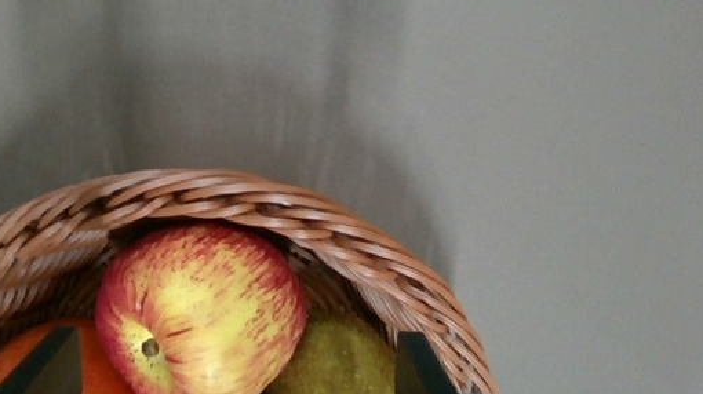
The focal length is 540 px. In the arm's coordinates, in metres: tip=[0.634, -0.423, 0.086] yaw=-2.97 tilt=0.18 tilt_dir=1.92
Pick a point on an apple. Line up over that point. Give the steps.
Apple: pixel (200, 313)
Where the gripper would land: (239, 355)
Offset right in the picture ≈ -0.012 m
Offset up in the picture ≈ 0.014 m
Picture right, in the arm's axes = (cos(yaw), sin(yaw)) = (cos(-2.97), sin(-2.97)) = (-0.985, -0.171)
Picture up, in the arm's axes = (-sin(yaw), cos(yaw)) = (0.171, -0.985)
Move = offset right × picture right + offset up × picture up = -0.012 × (-0.985, -0.171) + 0.014 × (0.171, -0.985) = (0.014, -0.012) m
New position = tip + move = (0.634, -0.423) + (0.014, -0.012) = (0.648, -0.435) m
Length of the move = √(0.014² + (-0.012)²) = 0.018 m
Lined up to begin with (within 0.02 m)? 0.018 < 0.02, so yes
